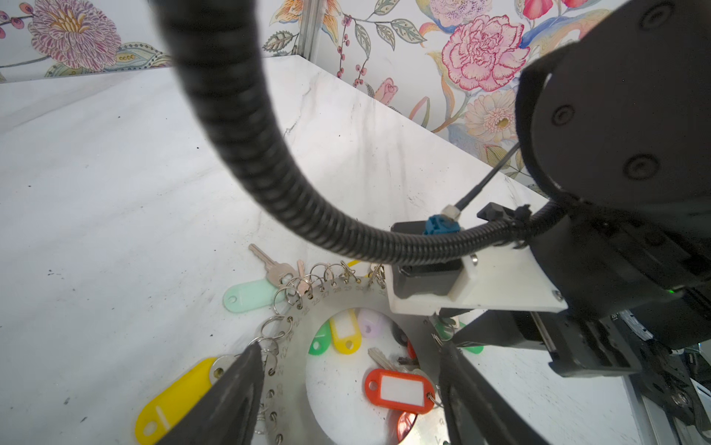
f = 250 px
<question>Find the depth of the red tag seen at <398, 390>. Report lengths in cm.</question>
<answer>Around 17.8 cm.</answer>
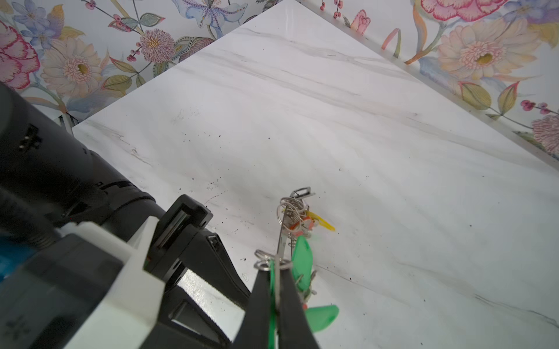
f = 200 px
<question>Find the depth of pixel <381, 312>. Report lengths in cm.</question>
<answer>Around 28.3 cm.</answer>
